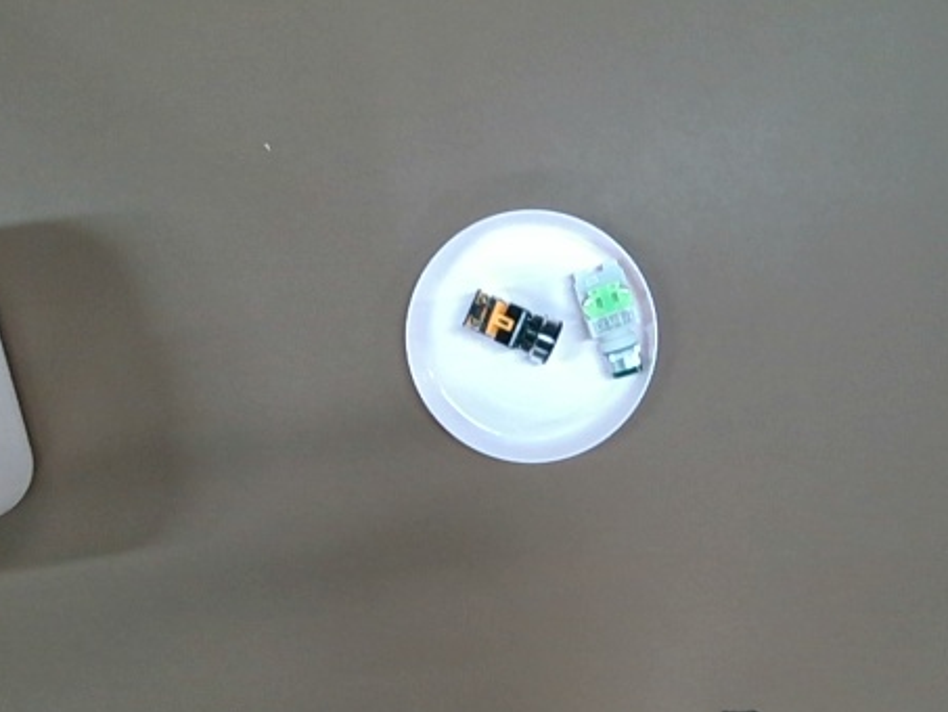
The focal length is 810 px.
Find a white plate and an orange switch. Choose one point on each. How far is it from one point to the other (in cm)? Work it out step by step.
White plate: at (536, 421), depth ≈ 61.7 cm
Orange switch: at (509, 325), depth ≈ 57.2 cm
Offset in the image plane ≈ 7.0 cm
Depth offset = 61.7 − 57.2 = 4.5 cm
Straight-line distance = √(offset in the image plane² + depth offset²) = √(7.0² + 4.5²) = 8.3 cm
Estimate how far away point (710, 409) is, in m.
0.621
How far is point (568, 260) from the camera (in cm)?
59.3
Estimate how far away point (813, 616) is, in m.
0.653
